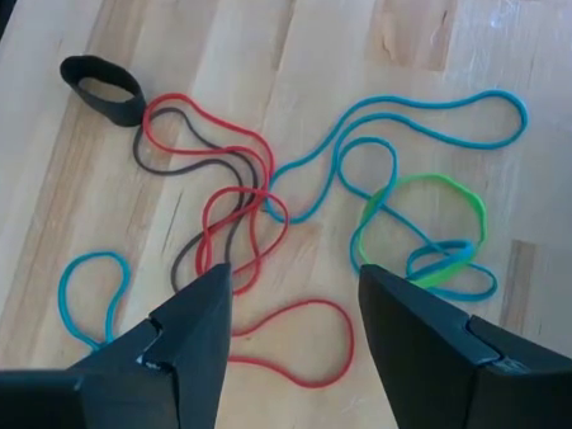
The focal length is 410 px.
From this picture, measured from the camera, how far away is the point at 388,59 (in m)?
0.224

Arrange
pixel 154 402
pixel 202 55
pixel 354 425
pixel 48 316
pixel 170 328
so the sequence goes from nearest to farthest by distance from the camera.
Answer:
1. pixel 154 402
2. pixel 170 328
3. pixel 354 425
4. pixel 48 316
5. pixel 202 55

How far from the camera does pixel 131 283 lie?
0.213 meters

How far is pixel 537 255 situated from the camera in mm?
195

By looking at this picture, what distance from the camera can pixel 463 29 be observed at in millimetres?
223

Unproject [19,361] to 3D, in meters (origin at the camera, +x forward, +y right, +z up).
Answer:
(0.211, -0.142, -0.078)

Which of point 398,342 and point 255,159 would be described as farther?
point 255,159

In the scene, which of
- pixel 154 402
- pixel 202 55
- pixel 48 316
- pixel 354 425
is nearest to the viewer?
pixel 154 402

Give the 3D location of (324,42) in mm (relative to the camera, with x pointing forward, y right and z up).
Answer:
(231, 21, 96)

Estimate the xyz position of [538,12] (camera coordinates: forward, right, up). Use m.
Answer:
(0.220, 0.131, 0.105)

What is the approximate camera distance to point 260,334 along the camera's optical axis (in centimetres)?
20.1

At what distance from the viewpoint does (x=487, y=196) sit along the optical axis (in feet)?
0.666

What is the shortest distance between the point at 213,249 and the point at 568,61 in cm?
20.3

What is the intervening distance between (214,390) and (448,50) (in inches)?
8.25

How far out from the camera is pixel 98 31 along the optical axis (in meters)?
0.250

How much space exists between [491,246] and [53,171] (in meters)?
0.237

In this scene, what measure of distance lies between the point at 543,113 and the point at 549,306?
0.093m

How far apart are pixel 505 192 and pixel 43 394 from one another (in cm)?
21.2

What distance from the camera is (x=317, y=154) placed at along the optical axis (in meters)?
0.217

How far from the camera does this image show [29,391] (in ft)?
0.106

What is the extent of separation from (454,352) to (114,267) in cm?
19.1
